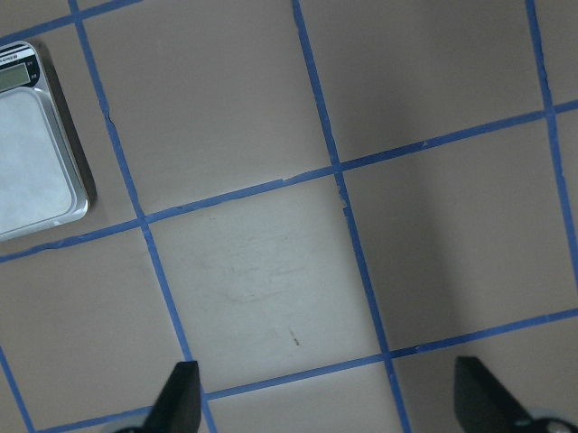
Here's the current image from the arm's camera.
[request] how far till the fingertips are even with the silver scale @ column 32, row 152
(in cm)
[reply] about 30.8 centimeters
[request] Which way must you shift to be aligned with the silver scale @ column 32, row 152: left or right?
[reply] left
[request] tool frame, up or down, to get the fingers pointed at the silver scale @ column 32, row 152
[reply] up
